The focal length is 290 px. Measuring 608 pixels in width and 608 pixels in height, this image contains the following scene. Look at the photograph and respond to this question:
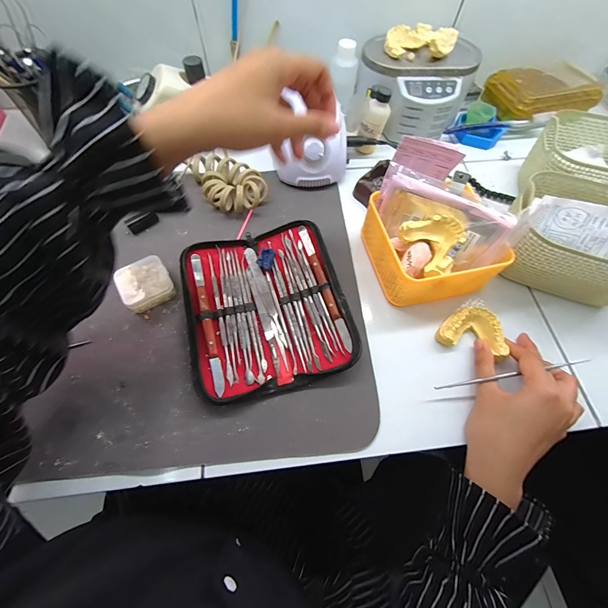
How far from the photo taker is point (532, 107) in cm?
47.3

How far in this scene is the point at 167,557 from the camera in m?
0.242

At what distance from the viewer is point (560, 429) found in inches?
10.28

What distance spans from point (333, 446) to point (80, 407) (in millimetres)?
255

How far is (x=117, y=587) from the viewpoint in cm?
20.0

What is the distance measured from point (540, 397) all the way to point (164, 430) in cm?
34.6

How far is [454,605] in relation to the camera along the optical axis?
0.260 m

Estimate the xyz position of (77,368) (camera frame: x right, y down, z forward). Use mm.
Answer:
(-238, 68, 308)

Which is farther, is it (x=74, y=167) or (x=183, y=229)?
(x=183, y=229)

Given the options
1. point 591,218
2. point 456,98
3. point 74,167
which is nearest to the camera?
point 74,167

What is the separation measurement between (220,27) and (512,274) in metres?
0.536

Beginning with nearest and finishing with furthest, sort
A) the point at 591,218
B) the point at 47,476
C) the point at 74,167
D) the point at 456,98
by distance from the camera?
the point at 74,167, the point at 47,476, the point at 591,218, the point at 456,98

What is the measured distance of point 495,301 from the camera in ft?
1.211

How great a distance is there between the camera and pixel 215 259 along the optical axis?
36.1 centimetres

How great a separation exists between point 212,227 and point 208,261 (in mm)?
67

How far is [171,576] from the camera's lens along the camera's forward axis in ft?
0.736

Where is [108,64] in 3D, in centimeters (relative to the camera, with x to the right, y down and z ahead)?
(-30.9, -37.9, 46.2)

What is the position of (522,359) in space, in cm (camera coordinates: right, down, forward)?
(21.8, 5.6, 29.2)

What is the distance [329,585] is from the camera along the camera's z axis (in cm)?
39.4

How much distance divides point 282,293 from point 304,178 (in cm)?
18.4

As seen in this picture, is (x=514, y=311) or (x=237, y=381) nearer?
(x=237, y=381)

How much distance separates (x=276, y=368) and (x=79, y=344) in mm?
216

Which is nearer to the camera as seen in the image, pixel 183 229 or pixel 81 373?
pixel 81 373
